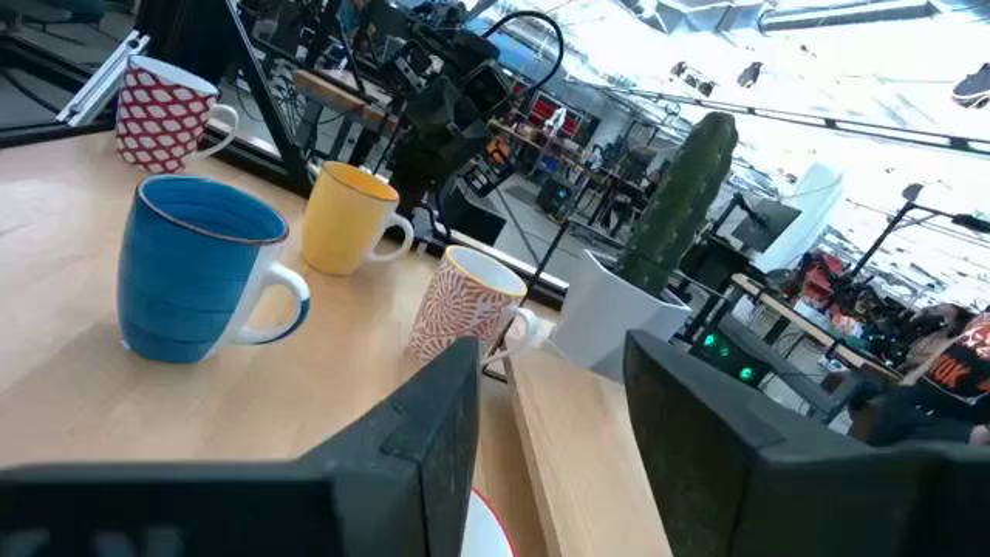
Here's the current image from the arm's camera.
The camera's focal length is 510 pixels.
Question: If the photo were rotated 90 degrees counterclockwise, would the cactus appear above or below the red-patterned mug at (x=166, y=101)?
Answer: above

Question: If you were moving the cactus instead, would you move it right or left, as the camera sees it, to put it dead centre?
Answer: left

